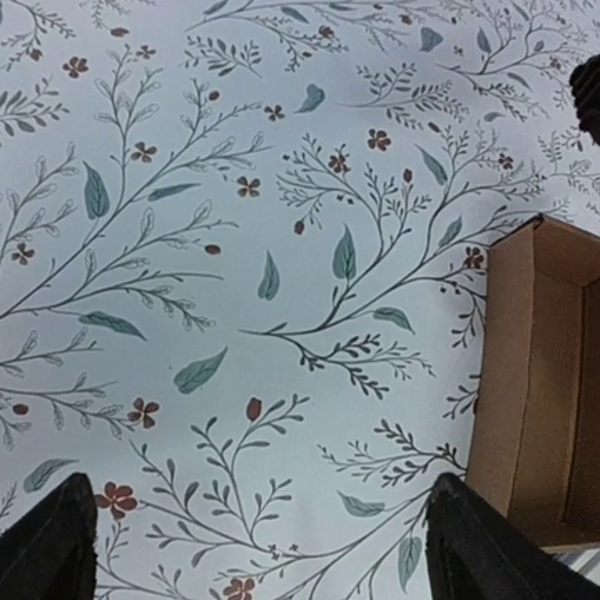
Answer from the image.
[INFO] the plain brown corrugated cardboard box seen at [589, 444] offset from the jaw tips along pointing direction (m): 0.11
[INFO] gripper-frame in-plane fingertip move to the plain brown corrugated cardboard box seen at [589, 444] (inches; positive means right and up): (+8, -5)
